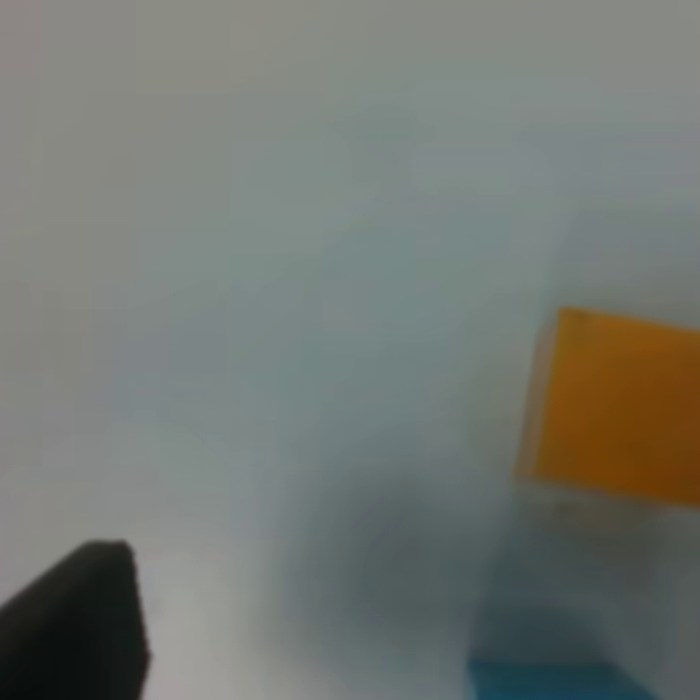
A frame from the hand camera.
The gripper needs to line up with the loose orange cube at pixel (x=629, y=409); what side-to-side move does that take?
[A] left by 46mm
[B] right by 46mm
=> [B] right by 46mm
How far does the arm still need to advance before the fingertips are even with the loose orange cube at pixel (x=629, y=409)?
[A] 304mm
[B] 77mm
[C] 38mm
[D] 153mm
=> [B] 77mm
